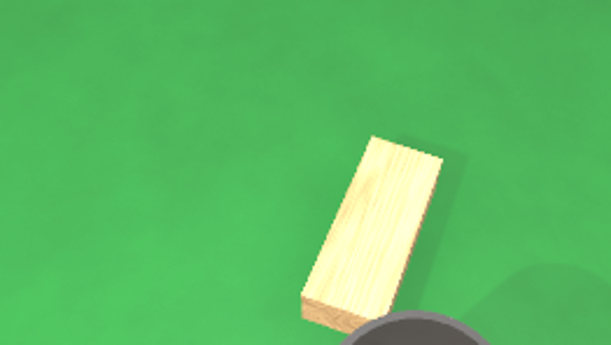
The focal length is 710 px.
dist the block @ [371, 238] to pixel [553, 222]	11 centimeters.
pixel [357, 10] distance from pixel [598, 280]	24 centimeters.
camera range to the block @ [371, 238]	36 centimeters.
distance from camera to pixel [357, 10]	48 centimeters.
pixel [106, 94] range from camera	45 centimeters.
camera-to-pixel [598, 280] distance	37 centimeters.
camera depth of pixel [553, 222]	39 centimeters.
